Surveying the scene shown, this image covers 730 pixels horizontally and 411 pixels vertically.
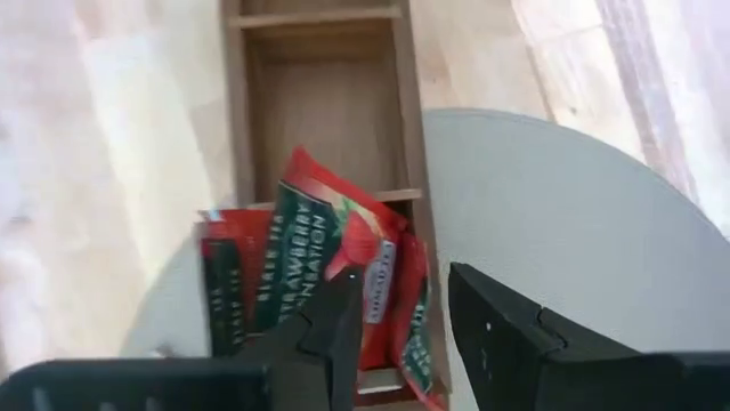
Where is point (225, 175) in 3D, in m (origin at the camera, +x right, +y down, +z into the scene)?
(-0.076, -0.018, 0.195)

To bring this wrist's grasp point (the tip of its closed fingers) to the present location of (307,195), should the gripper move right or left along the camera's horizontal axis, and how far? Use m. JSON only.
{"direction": "left", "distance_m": 0.030}

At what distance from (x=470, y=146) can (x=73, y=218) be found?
213 mm

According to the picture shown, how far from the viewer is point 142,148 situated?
0.635 ft

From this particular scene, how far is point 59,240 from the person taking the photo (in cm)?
19.0

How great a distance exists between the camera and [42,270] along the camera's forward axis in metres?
0.189

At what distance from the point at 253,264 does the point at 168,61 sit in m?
0.142

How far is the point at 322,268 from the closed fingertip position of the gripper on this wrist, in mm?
28

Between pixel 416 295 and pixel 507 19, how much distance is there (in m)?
0.168

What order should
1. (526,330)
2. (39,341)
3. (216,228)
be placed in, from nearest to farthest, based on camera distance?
(526,330) < (216,228) < (39,341)

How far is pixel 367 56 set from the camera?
0.199m

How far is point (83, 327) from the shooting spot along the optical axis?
18.9cm

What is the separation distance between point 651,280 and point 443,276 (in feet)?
0.388

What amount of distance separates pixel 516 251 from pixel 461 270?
0.379 ft

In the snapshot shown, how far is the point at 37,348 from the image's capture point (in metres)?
0.187

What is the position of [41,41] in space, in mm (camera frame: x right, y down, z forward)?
(-172, -88, 193)

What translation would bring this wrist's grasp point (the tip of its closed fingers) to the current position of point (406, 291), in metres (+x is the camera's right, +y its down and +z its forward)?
(0.003, 0.010, 0.020)

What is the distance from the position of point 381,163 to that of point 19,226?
19.0cm

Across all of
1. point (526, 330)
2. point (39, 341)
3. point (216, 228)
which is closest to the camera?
point (526, 330)

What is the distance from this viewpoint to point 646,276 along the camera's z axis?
203 mm

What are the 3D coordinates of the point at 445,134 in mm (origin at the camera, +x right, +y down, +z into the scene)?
(42, -41, 201)

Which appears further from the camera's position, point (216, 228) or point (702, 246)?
point (702, 246)

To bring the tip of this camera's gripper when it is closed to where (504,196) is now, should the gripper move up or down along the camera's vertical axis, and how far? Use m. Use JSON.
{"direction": "up", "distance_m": 0.026}

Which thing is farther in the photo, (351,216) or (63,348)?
(63,348)

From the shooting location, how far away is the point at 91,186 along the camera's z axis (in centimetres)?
19.2

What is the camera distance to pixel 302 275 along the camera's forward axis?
0.121 meters
